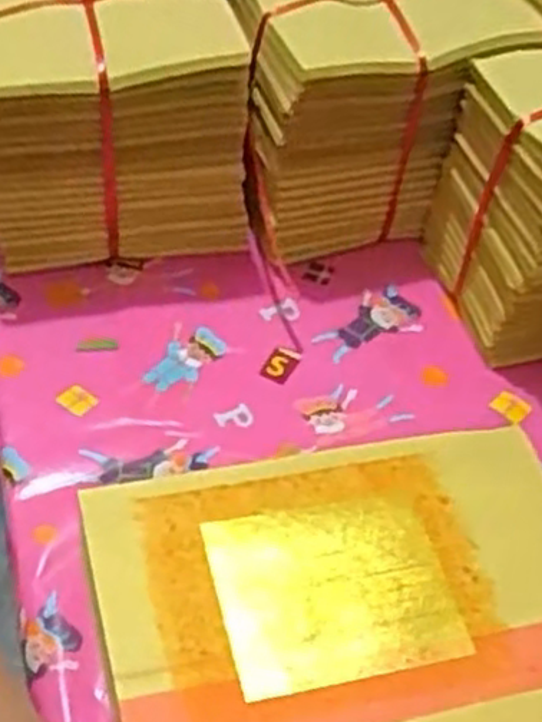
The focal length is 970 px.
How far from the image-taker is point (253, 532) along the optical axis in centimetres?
45.4

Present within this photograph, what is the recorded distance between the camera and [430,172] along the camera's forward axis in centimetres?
63.8

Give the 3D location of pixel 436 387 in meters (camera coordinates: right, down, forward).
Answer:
(0.098, 0.018, 0.590)

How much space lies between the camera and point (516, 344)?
59.3 centimetres

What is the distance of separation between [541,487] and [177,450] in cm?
20.0

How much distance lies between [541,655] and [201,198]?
346mm

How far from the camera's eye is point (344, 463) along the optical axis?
48.6cm

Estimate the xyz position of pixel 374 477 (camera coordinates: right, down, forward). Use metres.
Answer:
(0.052, 0.059, 0.486)

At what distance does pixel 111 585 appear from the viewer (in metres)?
0.428

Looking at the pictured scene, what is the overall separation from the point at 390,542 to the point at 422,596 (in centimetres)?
3.2

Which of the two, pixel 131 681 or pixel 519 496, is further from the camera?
pixel 519 496

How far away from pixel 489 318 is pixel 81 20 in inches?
11.68

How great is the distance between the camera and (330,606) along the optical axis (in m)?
0.432

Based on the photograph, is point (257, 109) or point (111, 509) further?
point (257, 109)

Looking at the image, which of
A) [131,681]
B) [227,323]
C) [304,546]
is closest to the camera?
[131,681]

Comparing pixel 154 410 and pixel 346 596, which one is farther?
pixel 154 410

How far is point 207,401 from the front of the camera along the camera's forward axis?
0.576 metres

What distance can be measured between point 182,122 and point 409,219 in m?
0.167

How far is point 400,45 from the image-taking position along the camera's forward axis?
0.600 meters

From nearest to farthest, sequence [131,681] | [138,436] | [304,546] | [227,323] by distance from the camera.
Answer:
[131,681]
[304,546]
[138,436]
[227,323]

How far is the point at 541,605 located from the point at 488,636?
1.35 inches

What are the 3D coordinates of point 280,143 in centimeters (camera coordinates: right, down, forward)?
(0.4, -12.7, 60.3)

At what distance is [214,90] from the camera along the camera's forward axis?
57.0cm
